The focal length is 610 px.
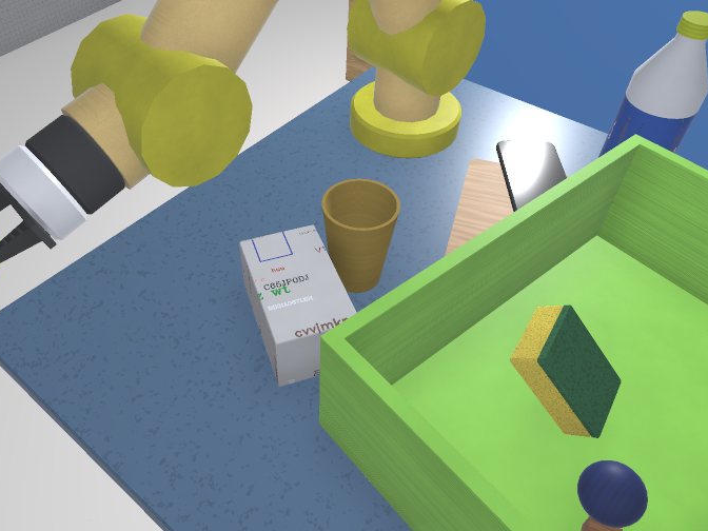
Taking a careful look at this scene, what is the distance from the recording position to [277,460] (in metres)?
0.475

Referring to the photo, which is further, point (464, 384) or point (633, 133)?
point (633, 133)

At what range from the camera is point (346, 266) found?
56.7cm

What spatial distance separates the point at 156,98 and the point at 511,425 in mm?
377

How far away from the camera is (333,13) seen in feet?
8.712

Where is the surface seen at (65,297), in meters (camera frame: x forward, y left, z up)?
(0.575, 0.281, -0.031)

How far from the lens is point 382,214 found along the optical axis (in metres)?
0.580

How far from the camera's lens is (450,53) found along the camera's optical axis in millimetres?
673

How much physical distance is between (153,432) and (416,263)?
11.91 inches

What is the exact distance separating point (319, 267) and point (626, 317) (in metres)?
0.294

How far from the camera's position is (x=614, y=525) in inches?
16.34

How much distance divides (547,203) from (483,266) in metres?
0.077

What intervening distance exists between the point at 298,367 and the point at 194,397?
9.3cm

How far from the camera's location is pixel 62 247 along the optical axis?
5.308ft

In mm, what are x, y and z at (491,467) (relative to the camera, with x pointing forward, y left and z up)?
(478, -106, -156)

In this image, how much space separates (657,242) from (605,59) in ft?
1.600

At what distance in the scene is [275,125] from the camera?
2.053 metres

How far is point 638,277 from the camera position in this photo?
0.625m

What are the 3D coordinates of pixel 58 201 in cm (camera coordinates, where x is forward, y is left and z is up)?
(44.6, 22.4, 4.8)
